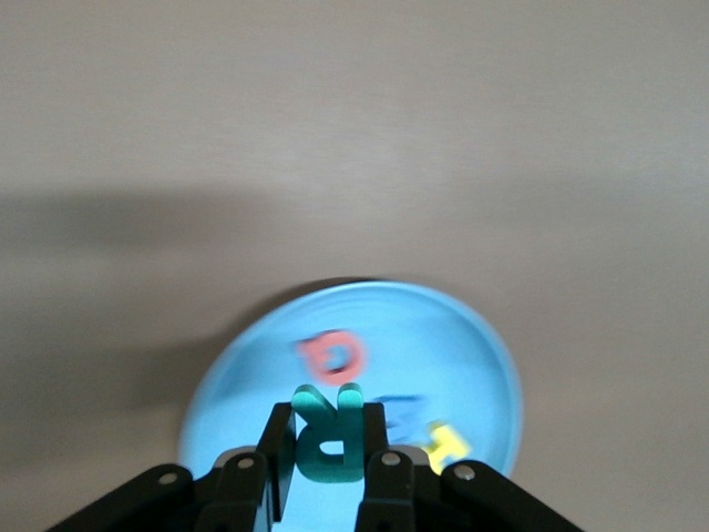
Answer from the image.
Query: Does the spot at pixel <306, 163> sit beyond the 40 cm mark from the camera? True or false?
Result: False
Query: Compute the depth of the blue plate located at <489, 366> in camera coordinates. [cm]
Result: 26.3 cm
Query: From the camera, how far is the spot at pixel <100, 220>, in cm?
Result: 21.6 cm
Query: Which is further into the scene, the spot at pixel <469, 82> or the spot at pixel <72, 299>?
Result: The spot at pixel <469, 82>
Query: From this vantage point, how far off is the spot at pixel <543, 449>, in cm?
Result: 30.7 cm
